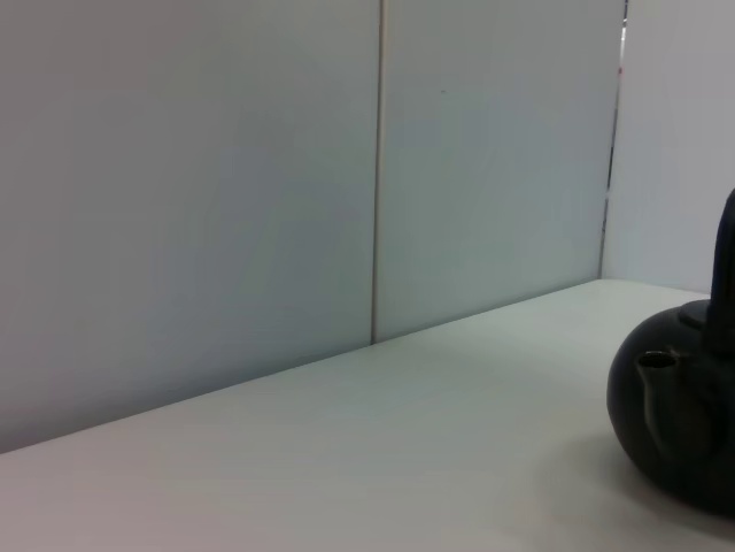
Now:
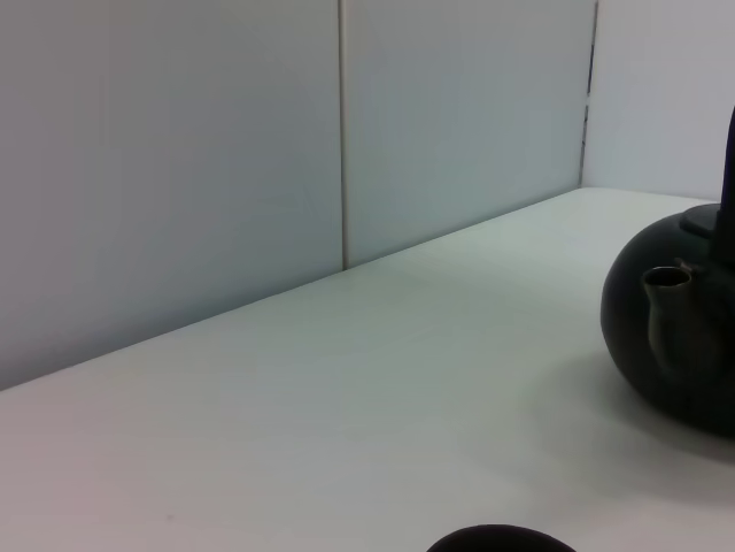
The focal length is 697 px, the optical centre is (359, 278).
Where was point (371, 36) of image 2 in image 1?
[405, 135]
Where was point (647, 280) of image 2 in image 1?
[640, 362]
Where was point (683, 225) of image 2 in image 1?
[681, 318]
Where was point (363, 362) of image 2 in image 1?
[385, 430]
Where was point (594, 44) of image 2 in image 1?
[613, 146]
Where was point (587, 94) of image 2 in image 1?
[606, 189]
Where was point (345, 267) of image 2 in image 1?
[372, 341]
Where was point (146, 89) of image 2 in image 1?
[206, 176]
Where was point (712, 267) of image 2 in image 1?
[704, 356]
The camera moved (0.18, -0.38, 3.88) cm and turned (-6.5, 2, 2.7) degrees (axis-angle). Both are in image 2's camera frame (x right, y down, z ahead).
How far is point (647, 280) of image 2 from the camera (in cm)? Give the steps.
In image 1: (640, 362)
Lens distortion: small
Without the rotation = (640, 362) rotated by (6.5, -2, -2.7) degrees = (612, 269)
Parallax in x = 612 − 647 = -35 px
Pixels from centre = 612 − 359 = 253 px
Depth = (focal length × move right − pixels from centre × move ahead) ÷ parallax = (697 × 0.18 − 253 × 3.88) ÷ (-35) = (125.46 − 981.64) ÷ (-35) = -856.18 ÷ (-35) = 24.5 cm
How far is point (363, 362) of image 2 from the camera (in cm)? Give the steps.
In image 1: (385, 430)
Lens distortion: small
Without the rotation = (385, 430) rotated by (6.5, -2, -2.7) degrees = (366, 348)
Parallax in y = 348 − 362 = -14 px
Pixels from centre = 348 − 278 = 70 px
Depth = (focal length × move down − pixels from centre × move ahead) ÷ parallax = (697 × (-0.38) − 70 × 3.88) ÷ (-14) = (-264.86 − 271.6) ÷ (-14) = -536.46 ÷ (-14) = 38.3 cm
